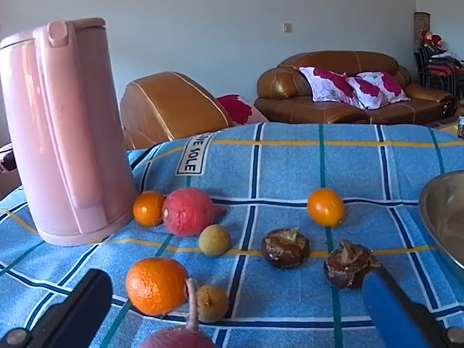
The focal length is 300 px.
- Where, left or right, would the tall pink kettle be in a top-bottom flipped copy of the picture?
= left
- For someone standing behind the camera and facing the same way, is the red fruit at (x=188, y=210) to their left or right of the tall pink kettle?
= right
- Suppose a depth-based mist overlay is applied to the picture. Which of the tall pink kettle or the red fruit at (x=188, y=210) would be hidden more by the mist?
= the red fruit
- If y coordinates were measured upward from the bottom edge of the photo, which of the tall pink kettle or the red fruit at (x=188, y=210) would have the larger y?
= the tall pink kettle
